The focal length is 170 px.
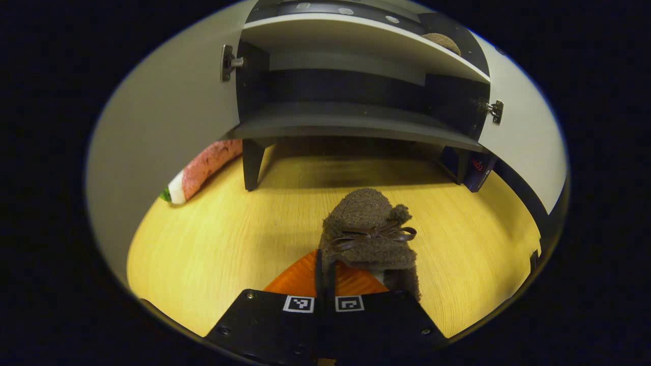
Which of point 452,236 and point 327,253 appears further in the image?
point 452,236

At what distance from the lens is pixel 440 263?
15.4cm

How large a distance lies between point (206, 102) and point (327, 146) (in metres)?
0.302

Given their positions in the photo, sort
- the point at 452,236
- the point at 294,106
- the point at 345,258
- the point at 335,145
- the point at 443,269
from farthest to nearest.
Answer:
the point at 335,145
the point at 294,106
the point at 452,236
the point at 443,269
the point at 345,258

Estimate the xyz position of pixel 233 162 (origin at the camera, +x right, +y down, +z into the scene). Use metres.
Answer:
(-0.202, -0.059, 0.315)

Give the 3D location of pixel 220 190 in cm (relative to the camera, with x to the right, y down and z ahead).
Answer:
(-18.5, 0.8, 24.7)

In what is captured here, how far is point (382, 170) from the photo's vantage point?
0.313m

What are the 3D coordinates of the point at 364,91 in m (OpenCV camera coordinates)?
(0.111, -0.304, 0.374)

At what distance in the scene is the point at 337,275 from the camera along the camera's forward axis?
9.8 centimetres

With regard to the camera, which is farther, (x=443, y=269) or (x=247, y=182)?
(x=247, y=182)

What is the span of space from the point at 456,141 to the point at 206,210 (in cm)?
42.3

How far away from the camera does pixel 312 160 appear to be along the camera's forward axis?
326 mm

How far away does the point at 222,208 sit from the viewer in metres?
0.216

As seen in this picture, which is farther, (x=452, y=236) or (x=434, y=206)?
(x=434, y=206)

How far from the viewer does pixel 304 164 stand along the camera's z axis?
313 mm

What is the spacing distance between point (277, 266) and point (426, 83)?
2.066ft

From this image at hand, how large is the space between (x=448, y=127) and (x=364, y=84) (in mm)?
259

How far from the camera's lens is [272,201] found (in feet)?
0.776

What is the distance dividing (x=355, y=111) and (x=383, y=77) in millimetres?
249

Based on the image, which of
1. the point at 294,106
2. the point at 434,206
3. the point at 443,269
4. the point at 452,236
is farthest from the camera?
the point at 294,106

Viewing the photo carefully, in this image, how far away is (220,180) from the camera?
0.882 feet

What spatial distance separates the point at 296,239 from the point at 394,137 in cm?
19.0

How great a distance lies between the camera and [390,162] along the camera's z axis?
0.337 metres
